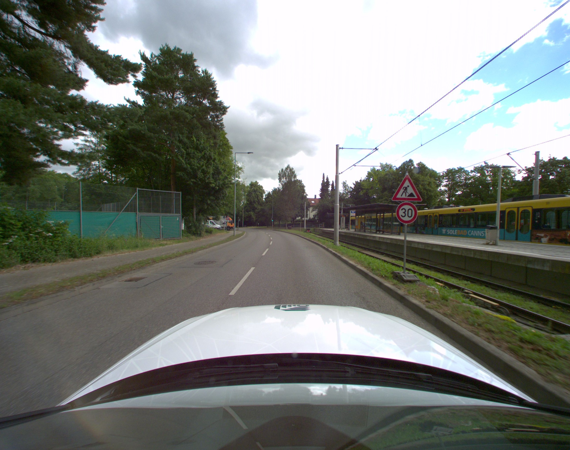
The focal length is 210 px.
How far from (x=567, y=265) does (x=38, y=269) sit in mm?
15181

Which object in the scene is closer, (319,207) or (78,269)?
(78,269)

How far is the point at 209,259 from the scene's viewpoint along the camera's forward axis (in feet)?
31.2

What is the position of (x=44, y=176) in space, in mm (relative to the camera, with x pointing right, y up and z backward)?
(-11211, 2144, -9791)

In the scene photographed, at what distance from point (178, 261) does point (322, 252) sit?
6944 mm

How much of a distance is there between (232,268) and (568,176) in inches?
2558

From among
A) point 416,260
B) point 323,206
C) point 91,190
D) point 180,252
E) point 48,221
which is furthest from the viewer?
point 323,206

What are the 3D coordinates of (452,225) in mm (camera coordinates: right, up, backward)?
(14576, -188, -19023)

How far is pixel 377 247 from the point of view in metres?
18.8

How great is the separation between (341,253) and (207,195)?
50.8 ft

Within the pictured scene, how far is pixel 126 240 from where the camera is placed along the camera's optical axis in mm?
13482

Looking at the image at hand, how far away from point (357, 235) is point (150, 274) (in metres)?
18.8

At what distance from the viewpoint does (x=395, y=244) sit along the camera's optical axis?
51.9ft

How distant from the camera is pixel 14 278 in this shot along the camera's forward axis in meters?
5.45

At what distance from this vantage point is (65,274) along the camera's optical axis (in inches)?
238

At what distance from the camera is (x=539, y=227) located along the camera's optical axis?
39.0 ft

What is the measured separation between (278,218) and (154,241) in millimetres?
44923

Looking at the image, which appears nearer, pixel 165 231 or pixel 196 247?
pixel 196 247

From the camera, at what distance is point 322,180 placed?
66.3 metres

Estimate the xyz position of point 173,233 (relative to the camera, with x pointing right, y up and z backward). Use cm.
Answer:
(-975, -80, -1795)

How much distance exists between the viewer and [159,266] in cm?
785

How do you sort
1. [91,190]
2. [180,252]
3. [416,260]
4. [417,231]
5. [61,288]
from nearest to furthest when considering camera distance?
[61,288] < [180,252] < [416,260] < [417,231] < [91,190]

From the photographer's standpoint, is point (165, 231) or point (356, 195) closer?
point (165, 231)
